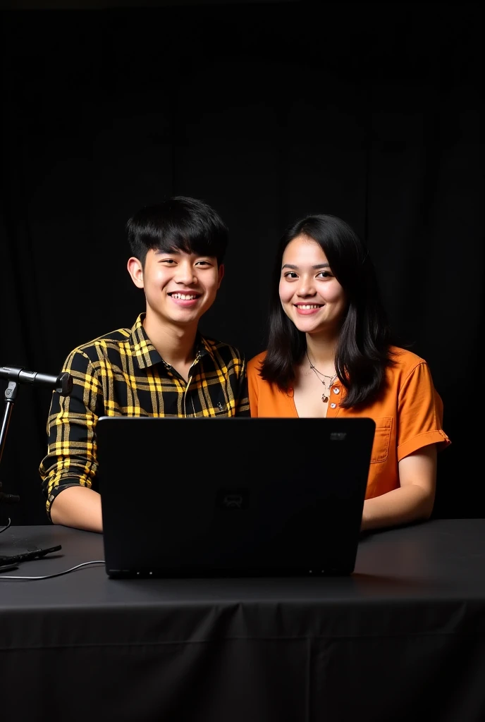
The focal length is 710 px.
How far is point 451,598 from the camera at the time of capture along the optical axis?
3.42 feet

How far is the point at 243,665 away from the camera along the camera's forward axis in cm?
102

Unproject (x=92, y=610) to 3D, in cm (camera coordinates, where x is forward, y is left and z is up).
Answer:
(100, 21, -35)

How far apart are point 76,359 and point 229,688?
40.2 inches

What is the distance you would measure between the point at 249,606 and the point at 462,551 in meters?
0.50

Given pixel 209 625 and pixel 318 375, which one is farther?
pixel 318 375

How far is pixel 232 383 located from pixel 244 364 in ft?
0.33

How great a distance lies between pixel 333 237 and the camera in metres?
1.97

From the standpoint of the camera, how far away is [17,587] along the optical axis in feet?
3.58

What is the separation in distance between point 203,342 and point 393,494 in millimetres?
726

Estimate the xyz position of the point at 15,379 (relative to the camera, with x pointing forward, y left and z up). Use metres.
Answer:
(1.29, 0.41, -0.03)

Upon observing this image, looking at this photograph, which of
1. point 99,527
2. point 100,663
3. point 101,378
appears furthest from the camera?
point 101,378

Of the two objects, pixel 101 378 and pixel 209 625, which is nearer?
pixel 209 625

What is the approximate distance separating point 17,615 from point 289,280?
4.16 ft

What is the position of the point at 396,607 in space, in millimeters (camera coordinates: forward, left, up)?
(1030, -224, -358)

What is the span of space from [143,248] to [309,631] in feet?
4.00

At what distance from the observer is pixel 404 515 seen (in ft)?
5.07

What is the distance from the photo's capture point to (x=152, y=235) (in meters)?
1.91

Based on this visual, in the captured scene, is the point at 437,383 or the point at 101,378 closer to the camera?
the point at 101,378

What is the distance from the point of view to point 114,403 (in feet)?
6.05

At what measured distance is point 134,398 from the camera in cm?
188

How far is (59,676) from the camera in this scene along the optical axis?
1002mm

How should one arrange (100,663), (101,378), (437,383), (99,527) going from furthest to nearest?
(437,383), (101,378), (99,527), (100,663)
